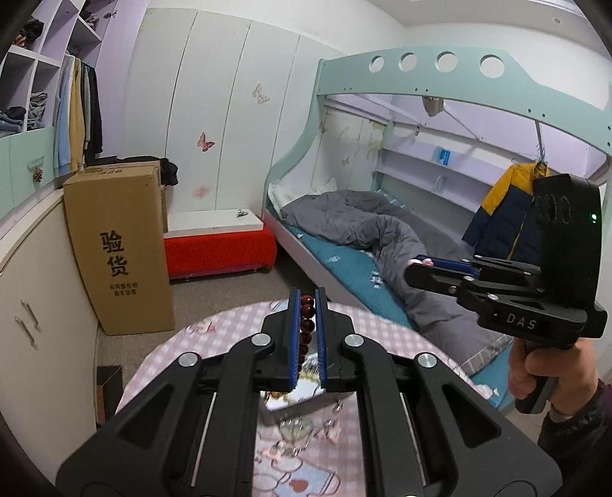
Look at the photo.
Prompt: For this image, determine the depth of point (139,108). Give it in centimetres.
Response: about 102.1 centimetres

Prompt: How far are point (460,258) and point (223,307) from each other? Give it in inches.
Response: about 55.2 inches

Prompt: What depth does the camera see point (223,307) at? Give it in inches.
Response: about 51.0 inches

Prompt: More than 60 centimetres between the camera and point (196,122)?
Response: yep

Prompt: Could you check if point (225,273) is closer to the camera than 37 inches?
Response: nope

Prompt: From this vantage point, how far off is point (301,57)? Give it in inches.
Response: about 54.8 inches

